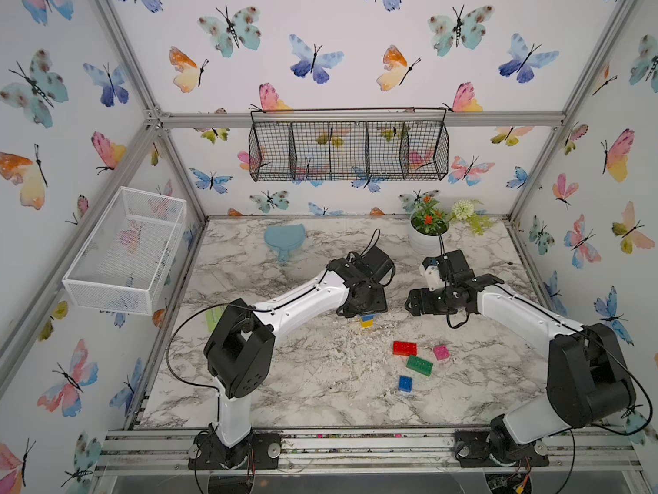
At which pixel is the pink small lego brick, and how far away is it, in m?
(441, 352), 0.886 m
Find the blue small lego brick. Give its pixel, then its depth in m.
(405, 384), 0.837 m
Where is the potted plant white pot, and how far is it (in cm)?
(429, 224), 101.6 cm
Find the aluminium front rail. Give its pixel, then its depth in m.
(618, 451), 0.763 m
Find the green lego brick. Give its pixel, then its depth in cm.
(423, 367), 86.4 cm
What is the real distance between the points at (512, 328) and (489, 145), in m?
0.69
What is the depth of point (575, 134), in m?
0.94
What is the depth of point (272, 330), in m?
0.48
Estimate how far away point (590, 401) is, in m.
0.45
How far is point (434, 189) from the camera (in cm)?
118.7
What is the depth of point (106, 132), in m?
0.78
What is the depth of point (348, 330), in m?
0.95
